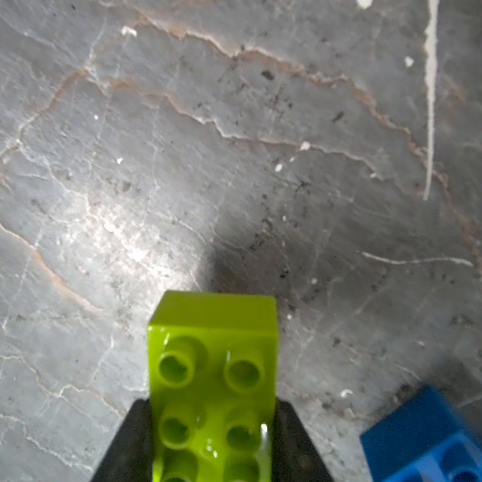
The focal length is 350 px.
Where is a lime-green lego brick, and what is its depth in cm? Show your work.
Location: (213, 334)
Edges: (153, 410), (274, 410)
Apparent span = 274 - 153 = 121 px
Physical span: about 2.9 cm
Distance = focal length * physical span / apparent span = 350 * 2.9 / 121 = 8.4 cm
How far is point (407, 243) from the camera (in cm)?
10.9
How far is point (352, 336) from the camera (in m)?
0.118
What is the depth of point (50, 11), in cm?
10.7
